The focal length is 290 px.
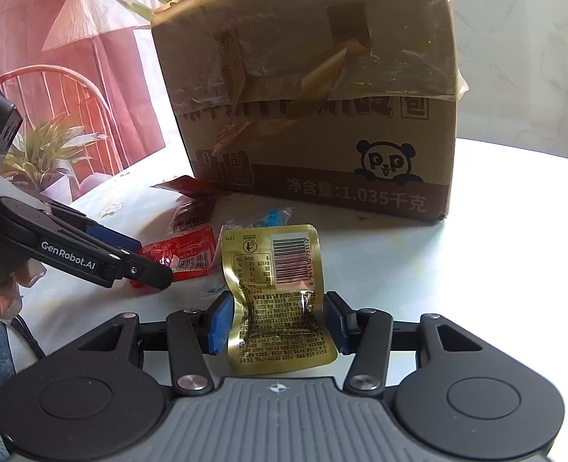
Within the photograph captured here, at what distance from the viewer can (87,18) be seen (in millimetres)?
378

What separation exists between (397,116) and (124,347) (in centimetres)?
20.6

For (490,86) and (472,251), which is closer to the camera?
(472,251)

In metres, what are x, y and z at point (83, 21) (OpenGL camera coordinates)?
(-0.408, 0.429, -0.376)

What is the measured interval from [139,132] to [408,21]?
611mm

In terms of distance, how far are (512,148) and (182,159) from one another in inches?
21.15

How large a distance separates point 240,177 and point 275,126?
0.092 meters

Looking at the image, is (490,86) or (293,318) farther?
(490,86)

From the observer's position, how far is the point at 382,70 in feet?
0.549

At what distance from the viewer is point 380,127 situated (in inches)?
7.81

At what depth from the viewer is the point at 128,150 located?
0.570 metres

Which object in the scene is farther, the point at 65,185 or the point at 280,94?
the point at 65,185

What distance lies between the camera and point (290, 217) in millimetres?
265

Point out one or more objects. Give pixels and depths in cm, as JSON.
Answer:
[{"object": "gold packet", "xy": [276, 293], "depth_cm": 14.2}]

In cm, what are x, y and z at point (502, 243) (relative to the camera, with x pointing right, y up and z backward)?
(17.0, -1.0, -18.1)

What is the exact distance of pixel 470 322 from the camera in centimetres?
13.9

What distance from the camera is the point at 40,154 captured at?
0.398m

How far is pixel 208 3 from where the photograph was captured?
0.190m
